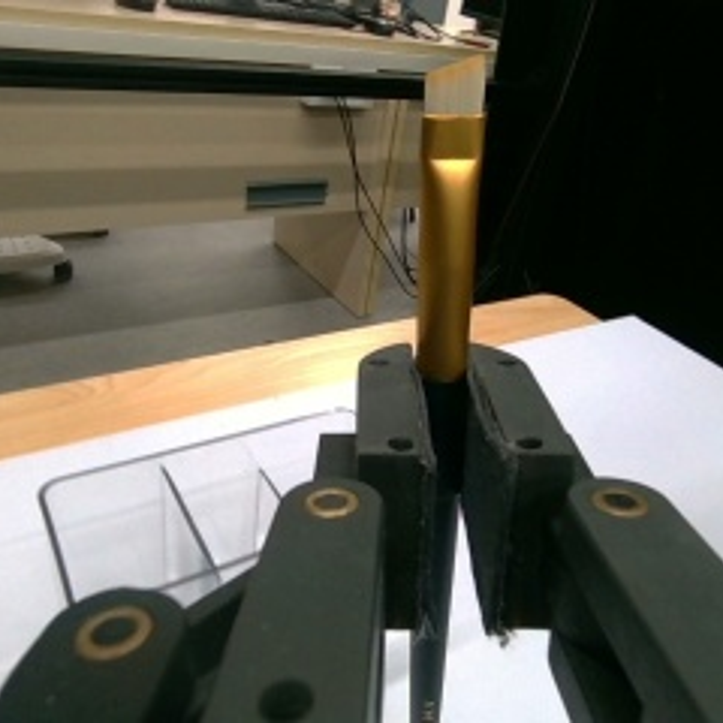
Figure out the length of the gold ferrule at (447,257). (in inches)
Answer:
1.5 inches
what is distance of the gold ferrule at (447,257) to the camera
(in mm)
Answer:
94 millimeters
